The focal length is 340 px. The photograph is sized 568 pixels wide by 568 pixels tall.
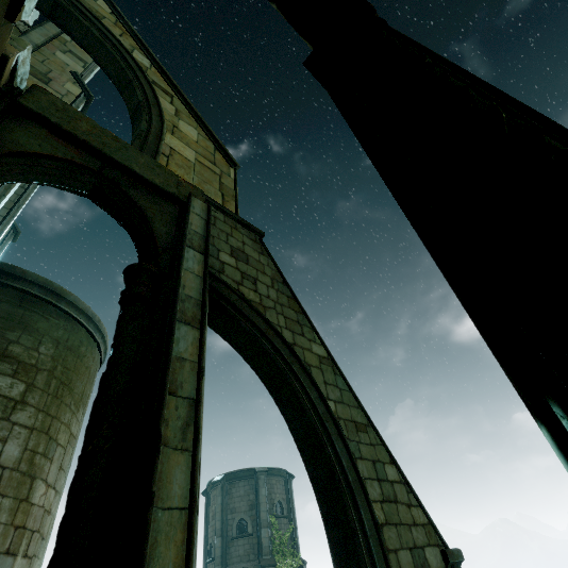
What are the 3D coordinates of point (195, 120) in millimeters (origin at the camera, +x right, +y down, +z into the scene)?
(-2316, -4304, 8953)

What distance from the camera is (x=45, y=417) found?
24.1ft

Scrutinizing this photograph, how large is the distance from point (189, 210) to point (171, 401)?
3.56 m

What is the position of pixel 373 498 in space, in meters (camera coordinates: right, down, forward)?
(1.39, 3.29, 5.26)

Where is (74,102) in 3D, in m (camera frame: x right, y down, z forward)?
(-7.77, -6.79, 12.91)

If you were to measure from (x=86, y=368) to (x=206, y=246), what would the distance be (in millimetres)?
5586

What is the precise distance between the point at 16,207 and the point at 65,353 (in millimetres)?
8963

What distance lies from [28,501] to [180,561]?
5458mm

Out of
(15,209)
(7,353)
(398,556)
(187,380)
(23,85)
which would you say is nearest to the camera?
(187,380)

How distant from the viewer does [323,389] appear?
5.98m

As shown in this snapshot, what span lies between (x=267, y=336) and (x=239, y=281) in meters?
1.11

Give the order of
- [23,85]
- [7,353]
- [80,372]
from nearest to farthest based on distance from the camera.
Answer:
[23,85] → [7,353] → [80,372]

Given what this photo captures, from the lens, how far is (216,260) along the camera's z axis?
6028 millimetres

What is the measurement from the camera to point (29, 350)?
7498 mm

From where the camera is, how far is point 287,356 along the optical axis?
5921 millimetres

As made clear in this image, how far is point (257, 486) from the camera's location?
25.9 metres

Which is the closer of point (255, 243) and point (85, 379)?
point (255, 243)

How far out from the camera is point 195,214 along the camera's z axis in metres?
6.28

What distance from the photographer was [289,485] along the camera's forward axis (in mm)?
27945

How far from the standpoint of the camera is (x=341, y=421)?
5807 millimetres

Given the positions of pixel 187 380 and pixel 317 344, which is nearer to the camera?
pixel 187 380

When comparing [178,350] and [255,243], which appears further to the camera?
[255,243]

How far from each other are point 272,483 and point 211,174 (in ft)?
86.2
